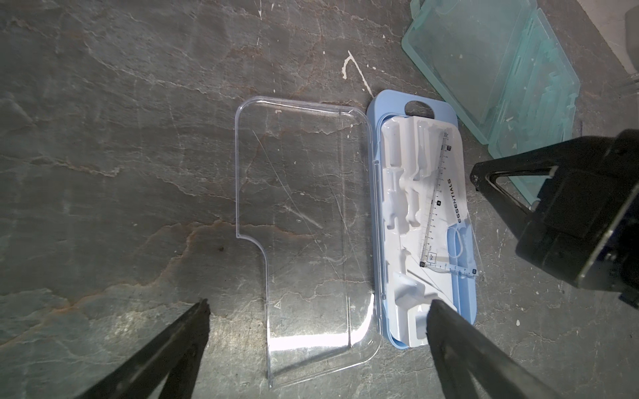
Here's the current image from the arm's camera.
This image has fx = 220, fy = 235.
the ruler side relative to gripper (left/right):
Right.
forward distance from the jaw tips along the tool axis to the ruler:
0.096 meters.
